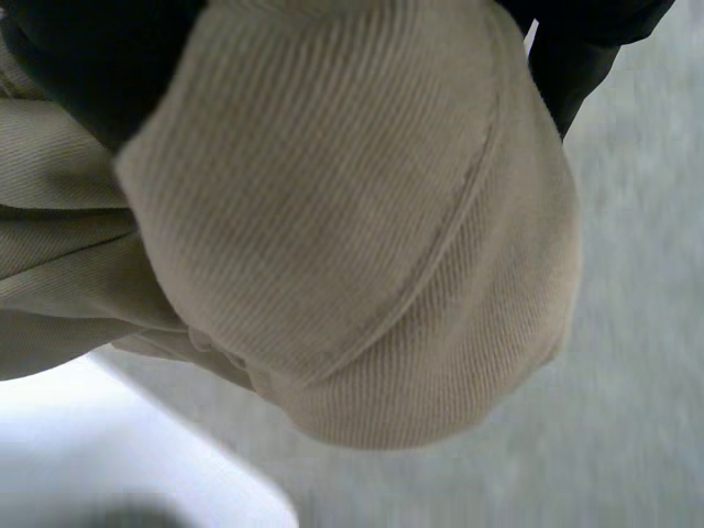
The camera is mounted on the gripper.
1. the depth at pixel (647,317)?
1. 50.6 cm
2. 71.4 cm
1
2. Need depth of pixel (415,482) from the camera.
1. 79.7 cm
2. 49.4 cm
2
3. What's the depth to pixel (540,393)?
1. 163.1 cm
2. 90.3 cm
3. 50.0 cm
3
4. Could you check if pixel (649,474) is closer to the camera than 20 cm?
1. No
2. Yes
1
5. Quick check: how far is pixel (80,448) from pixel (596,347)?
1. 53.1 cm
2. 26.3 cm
1
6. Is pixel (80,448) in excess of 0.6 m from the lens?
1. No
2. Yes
1
